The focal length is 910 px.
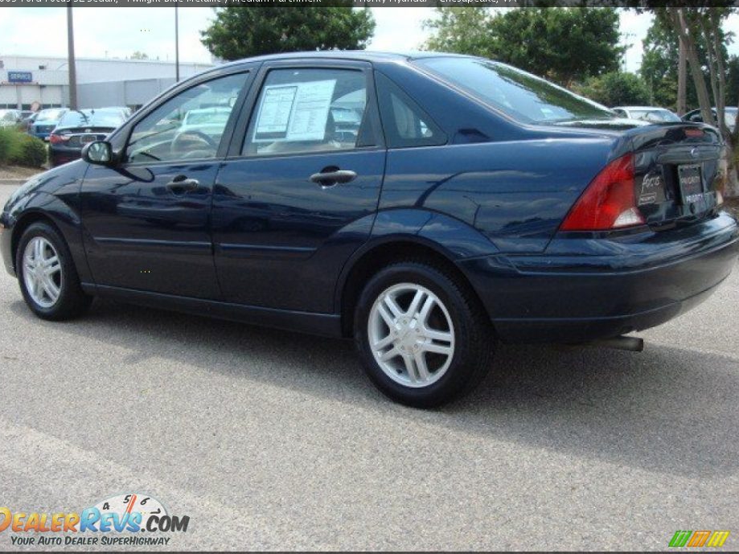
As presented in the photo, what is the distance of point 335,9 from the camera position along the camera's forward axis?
3943 centimetres

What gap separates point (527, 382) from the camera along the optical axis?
4.54 metres

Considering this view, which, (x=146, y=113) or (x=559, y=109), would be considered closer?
(x=559, y=109)

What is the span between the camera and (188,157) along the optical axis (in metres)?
5.09

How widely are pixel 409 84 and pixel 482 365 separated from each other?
136cm

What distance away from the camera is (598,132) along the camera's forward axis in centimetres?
383

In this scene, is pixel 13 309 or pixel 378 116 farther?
pixel 13 309

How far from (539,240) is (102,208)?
2.87 m

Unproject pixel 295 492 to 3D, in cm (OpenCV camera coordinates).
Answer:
(-27, 78, 330)

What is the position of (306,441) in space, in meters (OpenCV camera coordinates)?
(-0.26, 0.69, 3.81)

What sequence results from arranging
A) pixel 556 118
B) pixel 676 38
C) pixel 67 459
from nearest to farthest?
pixel 67 459 → pixel 556 118 → pixel 676 38

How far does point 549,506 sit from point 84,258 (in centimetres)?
355

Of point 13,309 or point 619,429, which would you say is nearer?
point 619,429

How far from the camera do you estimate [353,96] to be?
447 centimetres

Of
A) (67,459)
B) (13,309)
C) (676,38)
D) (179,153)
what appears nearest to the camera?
(67,459)

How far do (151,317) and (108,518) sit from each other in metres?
3.10

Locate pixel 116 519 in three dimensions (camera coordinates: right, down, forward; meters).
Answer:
(-0.88, 0.84, 3.15)

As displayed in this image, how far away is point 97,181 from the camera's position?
5483 mm

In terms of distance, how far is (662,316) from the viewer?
3.88 meters

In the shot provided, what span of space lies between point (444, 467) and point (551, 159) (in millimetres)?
1318

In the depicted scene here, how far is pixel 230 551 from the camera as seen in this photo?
289 cm

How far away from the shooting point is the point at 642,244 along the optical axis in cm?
373

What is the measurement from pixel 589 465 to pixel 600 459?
0.09 metres
